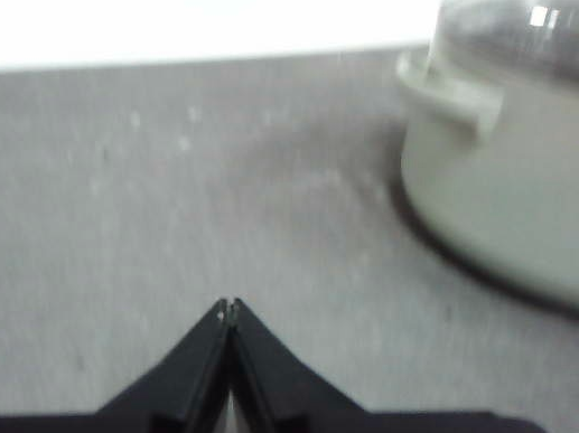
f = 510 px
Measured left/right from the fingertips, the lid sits 23.0 cm to the right.
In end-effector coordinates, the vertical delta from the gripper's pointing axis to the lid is 6.6 cm up.
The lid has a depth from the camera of 39.6 cm.
